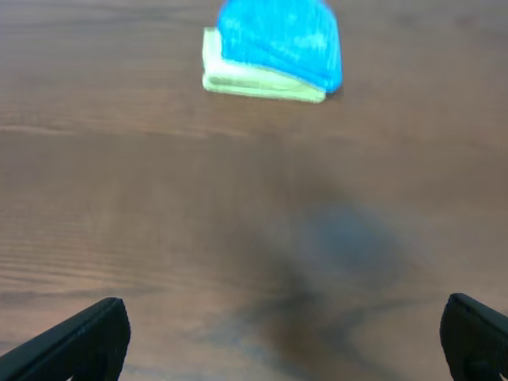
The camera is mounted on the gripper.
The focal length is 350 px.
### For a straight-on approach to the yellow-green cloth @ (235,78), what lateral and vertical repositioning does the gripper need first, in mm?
52 to the left, then 12 up

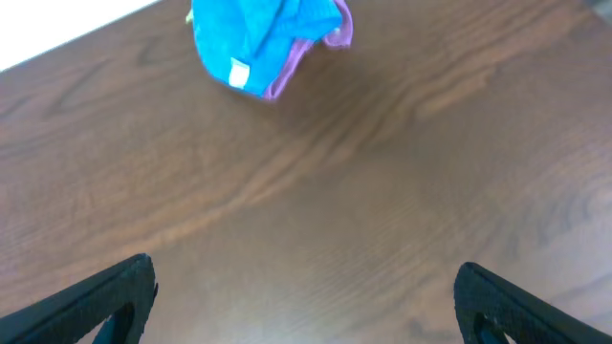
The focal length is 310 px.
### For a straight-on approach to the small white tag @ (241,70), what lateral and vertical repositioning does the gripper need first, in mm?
73 to the left, then 28 up

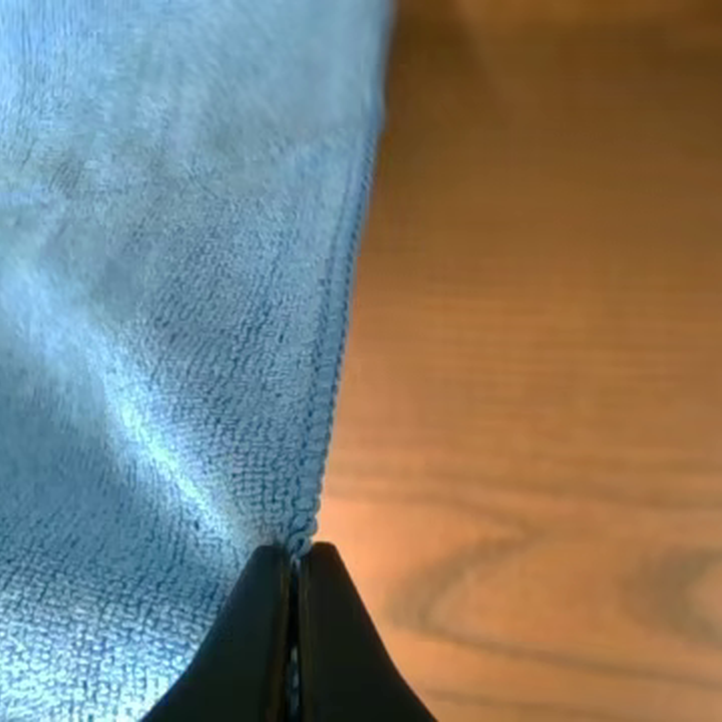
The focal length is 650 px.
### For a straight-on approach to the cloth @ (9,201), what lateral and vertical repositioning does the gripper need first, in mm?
103 to the left, then 25 up

